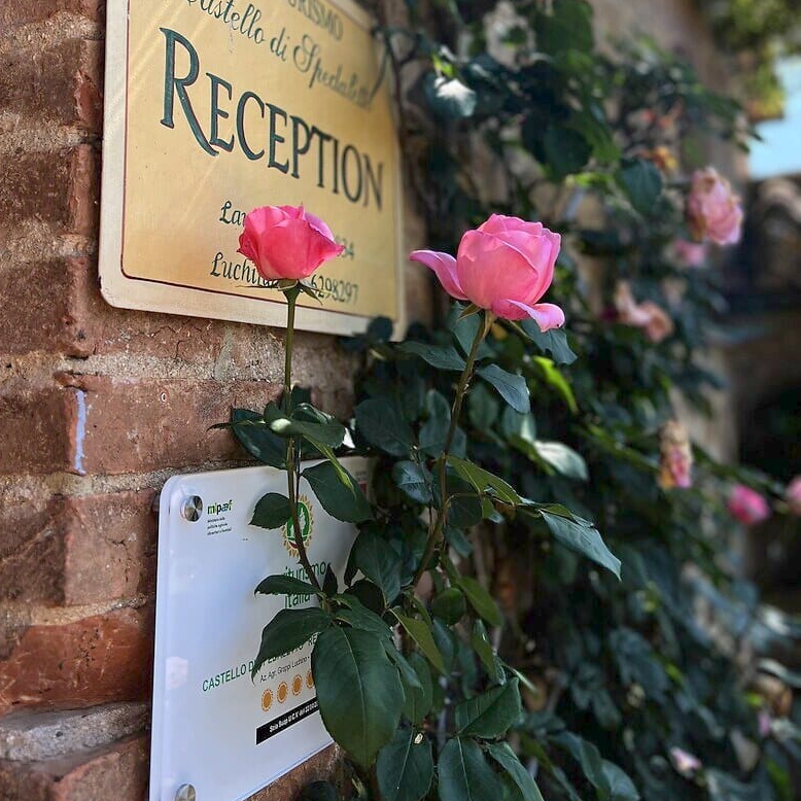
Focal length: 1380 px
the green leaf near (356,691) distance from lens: 68 cm
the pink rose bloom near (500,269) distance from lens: 75 cm
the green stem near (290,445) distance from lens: 74 cm
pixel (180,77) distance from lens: 77 cm
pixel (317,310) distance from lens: 90 cm
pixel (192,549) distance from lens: 72 cm
